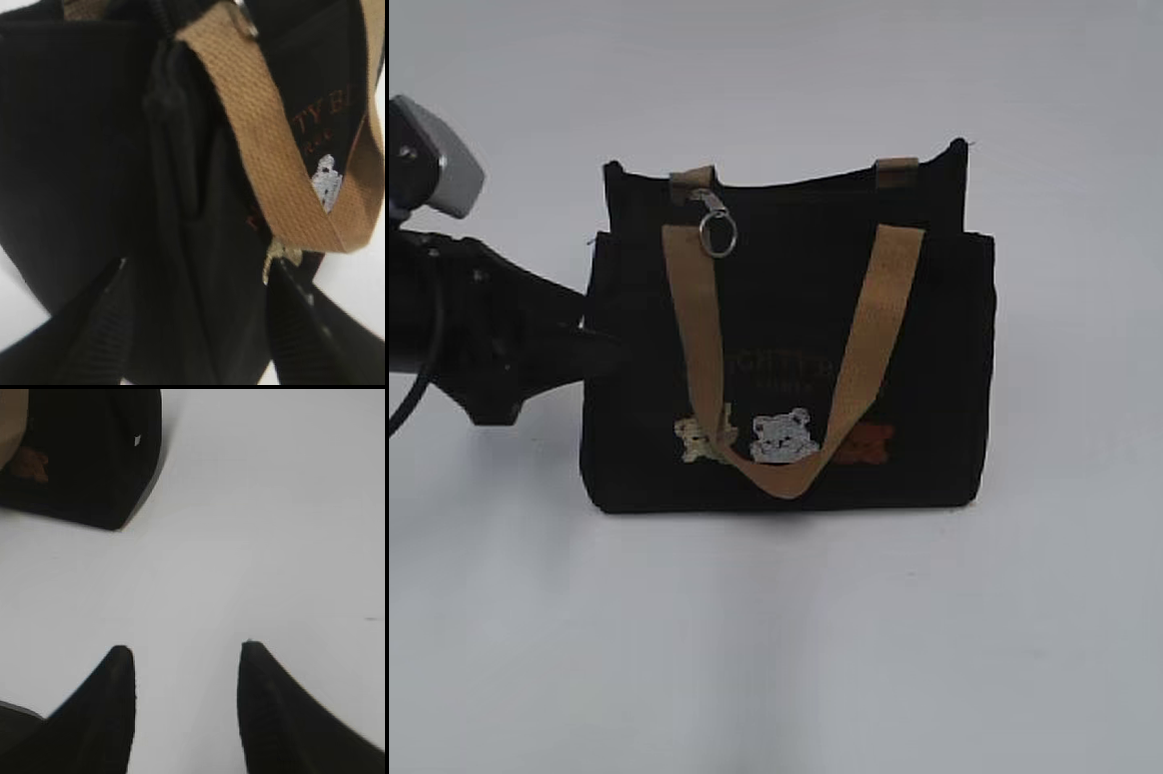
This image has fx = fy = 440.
(1) The bag @ x=84, y=451 sits on which side of the fingers, left or right?
Solution: Left.
(2) Is the gripper going to be short of the bag @ x=84, y=451 even after moving 20 inches in the direction it points?
Solution: No.
(3) From the wrist camera's point of view, how high or low is the bag @ x=84, y=451 relative to the gripper's aim? (in inches) A rough figure will do.
Solution: Up 1 inch.
